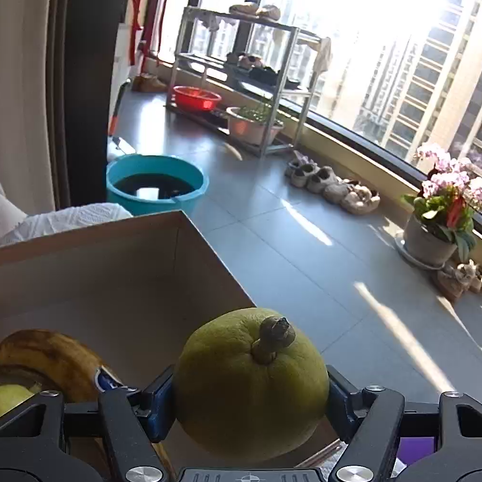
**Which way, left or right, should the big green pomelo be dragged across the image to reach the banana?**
left

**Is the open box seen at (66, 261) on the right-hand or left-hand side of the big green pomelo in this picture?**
left

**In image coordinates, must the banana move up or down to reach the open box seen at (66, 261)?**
up

